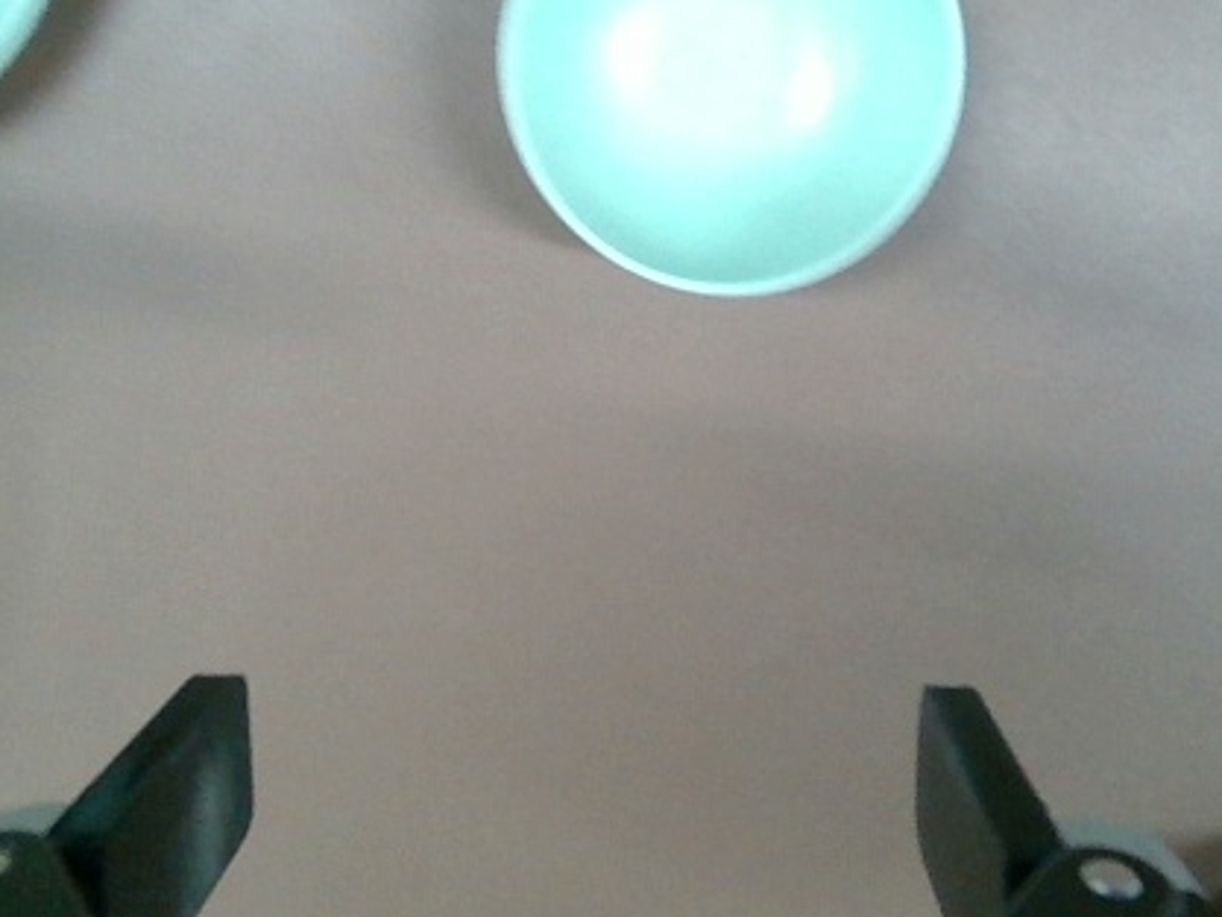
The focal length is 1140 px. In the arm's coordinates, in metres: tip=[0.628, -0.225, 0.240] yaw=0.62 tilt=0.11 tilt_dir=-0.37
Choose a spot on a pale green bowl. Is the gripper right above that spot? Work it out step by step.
Pale green bowl: at (734, 57)
Going straight down, the gripper lands at: (584, 366)
Error right in the picture ≈ 0.052 m
Error up in the picture ≈ 0.107 m
Picture right, in the arm's axes = (cos(yaw), sin(yaw)) = (cos(0.62), sin(0.62)) = (0.814, 0.581)
Picture up, in the arm's axes = (-sin(yaw), cos(yaw)) = (-0.581, 0.814)
Move = error right · picture right + error up · picture up = 0.052 · (0.814, 0.581) + 0.107 · (-0.581, 0.814) = (-0.020, 0.117) m
Goal = tip + move = (0.628, -0.225) + (-0.020, 0.117) = (0.608, -0.108) m
Distance to move = √((-0.020)² + 0.117²) = 0.119 m
Lined up (within 0.02 m)? 0.119 ≥ 0.02, so no
